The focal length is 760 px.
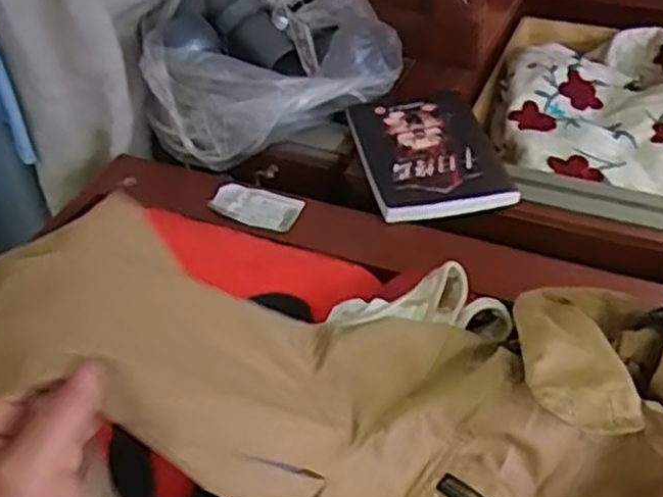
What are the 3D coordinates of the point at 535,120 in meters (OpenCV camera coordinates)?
(0.261, -0.163, 0.959)

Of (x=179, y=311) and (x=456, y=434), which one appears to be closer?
(x=179, y=311)

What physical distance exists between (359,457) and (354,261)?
0.35 metres

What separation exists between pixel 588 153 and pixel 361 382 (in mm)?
539

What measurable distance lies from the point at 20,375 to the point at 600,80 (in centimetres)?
95.2

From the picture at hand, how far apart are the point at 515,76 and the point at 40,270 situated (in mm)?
816

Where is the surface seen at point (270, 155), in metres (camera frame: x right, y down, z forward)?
(-0.072, -0.109, 0.895)

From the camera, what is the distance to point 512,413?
44.5 cm

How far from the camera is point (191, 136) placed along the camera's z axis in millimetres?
884

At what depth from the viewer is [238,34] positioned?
85.4 centimetres

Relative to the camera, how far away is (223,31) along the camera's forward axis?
85.6 cm

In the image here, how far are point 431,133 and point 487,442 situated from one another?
493 mm

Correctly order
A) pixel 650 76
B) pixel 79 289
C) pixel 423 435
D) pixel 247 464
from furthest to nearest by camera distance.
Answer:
pixel 650 76, pixel 423 435, pixel 247 464, pixel 79 289

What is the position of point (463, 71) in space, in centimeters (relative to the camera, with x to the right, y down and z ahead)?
(16.4, -22.0, 93.9)

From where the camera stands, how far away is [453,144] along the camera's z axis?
0.86m

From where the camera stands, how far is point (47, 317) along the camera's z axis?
329 mm

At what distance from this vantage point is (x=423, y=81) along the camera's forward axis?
0.94 metres

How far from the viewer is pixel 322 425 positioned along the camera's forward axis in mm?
431

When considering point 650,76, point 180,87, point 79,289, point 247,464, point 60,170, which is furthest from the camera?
point 650,76

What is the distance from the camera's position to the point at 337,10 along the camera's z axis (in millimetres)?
944

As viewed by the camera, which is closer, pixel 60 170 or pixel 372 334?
pixel 372 334

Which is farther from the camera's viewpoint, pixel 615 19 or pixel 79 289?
pixel 615 19

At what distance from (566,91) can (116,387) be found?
84.5 centimetres
